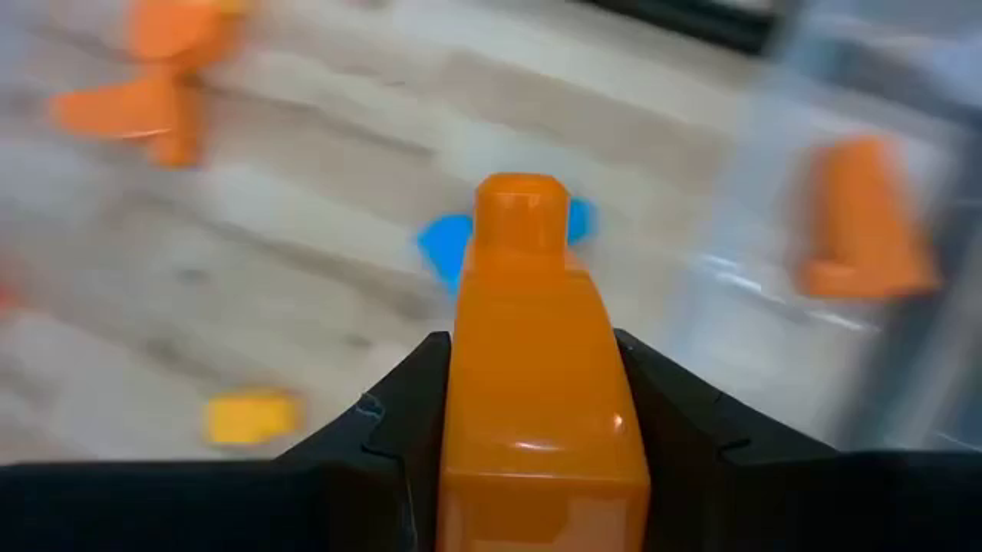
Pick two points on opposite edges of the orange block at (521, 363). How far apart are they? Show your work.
Actual size ~ 3.0 cm
Endpoints: (451, 363), (622, 363)
Size in the image = 622 - 451 = 171 px
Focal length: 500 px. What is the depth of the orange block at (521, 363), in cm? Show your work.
Depth = focal length * actual size / size in the image = 500 * 3.0 / 171 = 8.8 cm
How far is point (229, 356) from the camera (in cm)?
38.5
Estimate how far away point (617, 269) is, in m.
0.35
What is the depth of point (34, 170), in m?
0.40
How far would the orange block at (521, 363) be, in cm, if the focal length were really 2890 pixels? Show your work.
Depth = focal length * actual size / size in the image = 2890 * 3.0 / 171 = 50.7 cm
